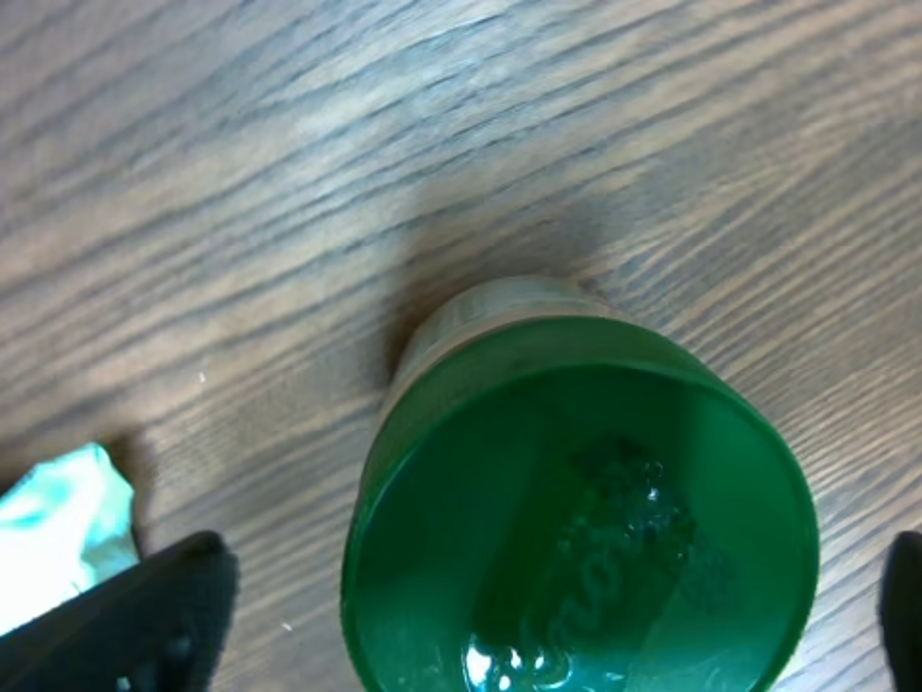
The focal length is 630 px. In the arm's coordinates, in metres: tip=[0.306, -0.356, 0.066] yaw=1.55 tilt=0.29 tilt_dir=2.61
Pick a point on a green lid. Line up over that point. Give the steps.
Green lid: pixel (581, 550)
Where the gripper would land: (542, 569)
Error right in the picture ~ 0.004 m
Error up in the picture ~ 0.008 m
Picture right, in the arm's axes = (cos(yaw), sin(yaw)) = (cos(1.55), sin(1.55)) = (0.021, 1.000)
Picture up, in the arm's axes = (-sin(yaw), cos(yaw)) = (-1.000, 0.021)
Move = error right * picture right + error up * picture up = 0.004 * (0.021, 1.000) + 0.008 * (-1.000, 0.021) = (-0.008, 0.004) m
New position = tip + move = (0.306, -0.356) + (-0.008, 0.004) = (0.298, -0.352) m
Length of the move = sqrt((-0.008)**2 + 0.004**2) = 0.009 m
Already lined up (within 0.02 m)? 0.009 < 0.02, so yes
